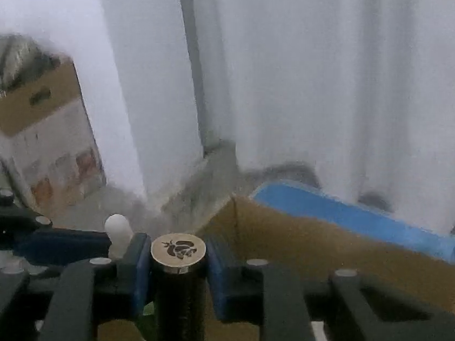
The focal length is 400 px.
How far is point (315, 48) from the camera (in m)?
1.024
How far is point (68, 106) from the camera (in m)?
1.314
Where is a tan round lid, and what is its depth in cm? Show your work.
Location: (177, 253)
Opposite edges: (151, 253), (205, 253)
Size in pixels = 205 - 151 = 54 px
True size ≈ 1.6 cm
Depth = focal length × true size / size in pixels = 400 × 1.6 / 54 = 11.9 cm
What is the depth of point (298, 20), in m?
1.012
